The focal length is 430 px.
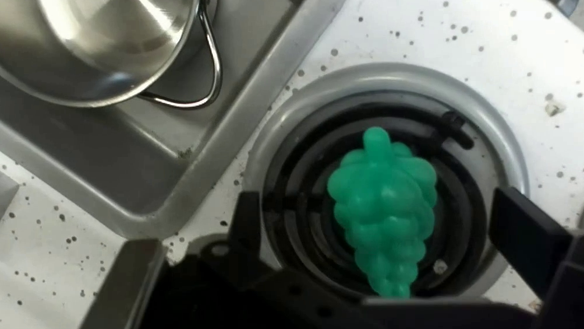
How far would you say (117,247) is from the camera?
0.757 feet

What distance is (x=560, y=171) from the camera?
7.53 inches

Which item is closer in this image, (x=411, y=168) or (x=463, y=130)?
(x=411, y=168)

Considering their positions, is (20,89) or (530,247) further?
(20,89)

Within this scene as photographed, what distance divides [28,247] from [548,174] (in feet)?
0.875

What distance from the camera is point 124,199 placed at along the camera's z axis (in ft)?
0.735

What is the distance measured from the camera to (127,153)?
248 mm

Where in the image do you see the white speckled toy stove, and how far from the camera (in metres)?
[565,143], 0.188 metres

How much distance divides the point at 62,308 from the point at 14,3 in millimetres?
169

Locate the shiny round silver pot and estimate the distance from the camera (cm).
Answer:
(105,33), 24.8 cm

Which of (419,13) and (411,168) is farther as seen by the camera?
(419,13)

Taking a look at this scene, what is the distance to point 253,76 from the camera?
0.641 feet

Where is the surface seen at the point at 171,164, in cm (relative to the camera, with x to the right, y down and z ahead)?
(-7.2, 0.0, 25.8)

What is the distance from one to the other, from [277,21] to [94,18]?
0.105 metres

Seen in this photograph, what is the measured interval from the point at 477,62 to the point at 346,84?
0.058 meters

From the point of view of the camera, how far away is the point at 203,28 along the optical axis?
205mm

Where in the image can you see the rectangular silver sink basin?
(248,103)

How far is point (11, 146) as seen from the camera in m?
0.219

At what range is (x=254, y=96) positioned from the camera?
0.648 feet

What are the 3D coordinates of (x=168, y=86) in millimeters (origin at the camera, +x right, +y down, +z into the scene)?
(-70, -44, 243)
